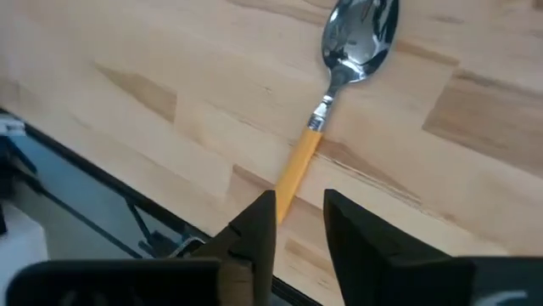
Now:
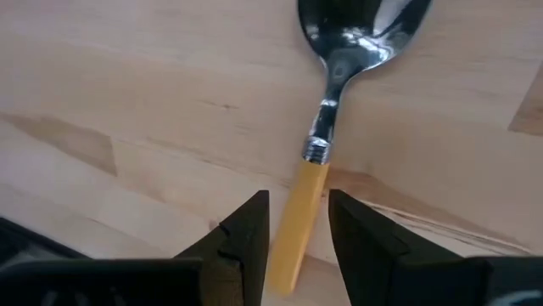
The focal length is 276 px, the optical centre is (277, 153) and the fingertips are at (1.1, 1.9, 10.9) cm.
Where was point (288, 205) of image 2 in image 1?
[290, 160]
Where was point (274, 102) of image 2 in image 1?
[296, 91]
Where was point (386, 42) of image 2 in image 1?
[363, 69]
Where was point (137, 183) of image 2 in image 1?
[187, 130]
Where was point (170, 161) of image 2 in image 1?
[216, 118]
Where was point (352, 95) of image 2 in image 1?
[342, 95]
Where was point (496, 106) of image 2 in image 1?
[416, 115]
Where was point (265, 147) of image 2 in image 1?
[283, 117]
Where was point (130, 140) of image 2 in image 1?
[192, 99]
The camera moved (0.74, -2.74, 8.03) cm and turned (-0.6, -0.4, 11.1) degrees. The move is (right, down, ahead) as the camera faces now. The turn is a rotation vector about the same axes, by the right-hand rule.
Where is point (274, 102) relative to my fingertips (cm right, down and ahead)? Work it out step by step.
Match in image 1: (296, 91)
Lens distortion: small
Corrected for the turn = (296, 91) rotated by (0.6, 0.4, -11.1) degrees = (285, 85)
Parallax in y = 85 - 102 = -17 px
Pixels from centre = 85 - 153 = -68 px
Depth = (focal length × move down - pixels from centre × move ahead) / parallax = (276 × (-2.74) - (-68) × 8.03) / (-17) = (-756.24 - (-546.04)) / (-17) = -210.2 / (-17) = 12.4 cm
Right of the camera = (x - centre x) × depth / focal length = (274 - 277) × 12.4 / 276 = -0.1 cm
Down from the camera = (y - centre y) × depth / focal length = (102 - 153) × 12.4 / 276 = -2.3 cm
From the fingertips = (right, down, depth) - fingertips = (-0.1, -2.3, 12.4) - (1.1, 1.9, 10.9) = (-1.2, -4.2, 1.5) cm
Between the fingers? no
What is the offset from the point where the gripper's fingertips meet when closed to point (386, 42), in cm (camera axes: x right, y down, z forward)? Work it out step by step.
Match in image 1: (363, 69)
Lens distortion: small
Corrected for the turn = (363, 69) rotated by (0.6, 0.4, -11.1) degrees = (347, 50)
Parallax in x = 347 - 386 = -39 px
Pixels from centre = 347 - 277 = 70 px
Depth = (focal length × move right - pixels from centre × move ahead) / parallax = (276 × 0.74 - 70 × 8.03) / (-39) = (204.24 - 562.1) / (-39) = -357.86 / (-39) = 9.2 cm
Right of the camera = (x - centre x) × depth / focal length = (386 - 277) × 9.2 / 276 = 3.6 cm
Down from the camera = (y - centre y) × depth / focal length = (42 - 153) × 9.2 / 276 = -3.7 cm
From the fingertips = (right, down, depth) - fingertips = (3.6, -3.7, 9.2) - (1.1, 1.9, 10.9) = (2.5, -5.6, -1.7) cm
Between the fingers? no
